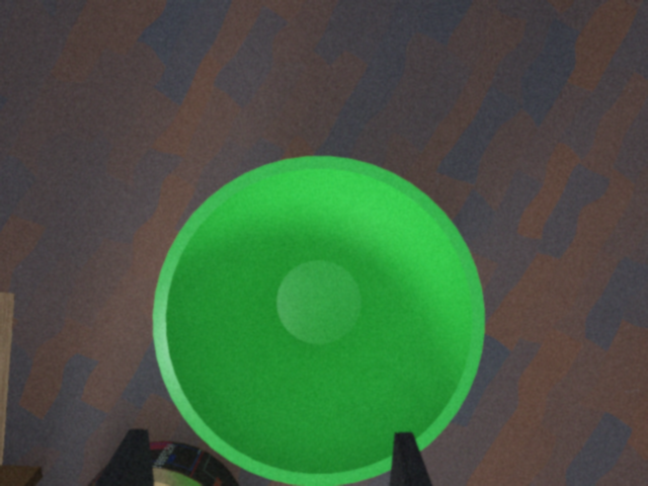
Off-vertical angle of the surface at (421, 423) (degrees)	19°
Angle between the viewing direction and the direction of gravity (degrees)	2°
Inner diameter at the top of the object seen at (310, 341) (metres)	0.122 m
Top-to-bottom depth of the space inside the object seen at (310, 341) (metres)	0.054 m
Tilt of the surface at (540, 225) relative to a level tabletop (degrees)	0°
